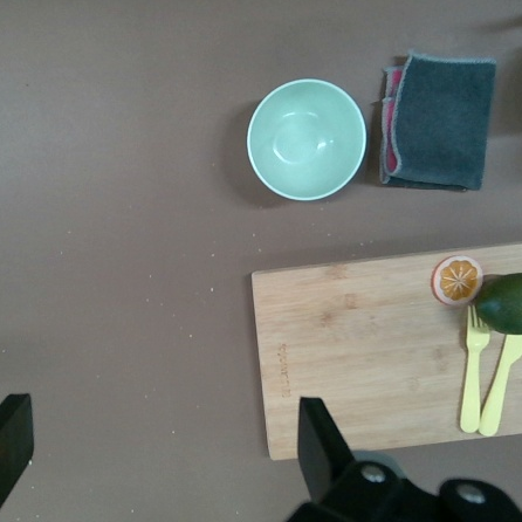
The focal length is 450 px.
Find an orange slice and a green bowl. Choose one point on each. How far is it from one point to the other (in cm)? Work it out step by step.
Orange slice: at (458, 275), depth ≈ 50.7 cm
Green bowl: at (307, 129), depth ≈ 48.5 cm
Difference in the image plane ≈ 23.7 cm
Depth difference = 50.7 − 48.5 = 2.2 cm
Distance = √(difference in the image plane² + depth difference²) = √(23.7² + 2.2²) = 23.8 cm
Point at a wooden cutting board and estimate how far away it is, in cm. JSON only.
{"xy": [356, 335], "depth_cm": 52.4}
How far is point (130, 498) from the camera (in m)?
0.579
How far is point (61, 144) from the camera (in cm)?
50.8
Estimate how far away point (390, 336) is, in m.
0.524
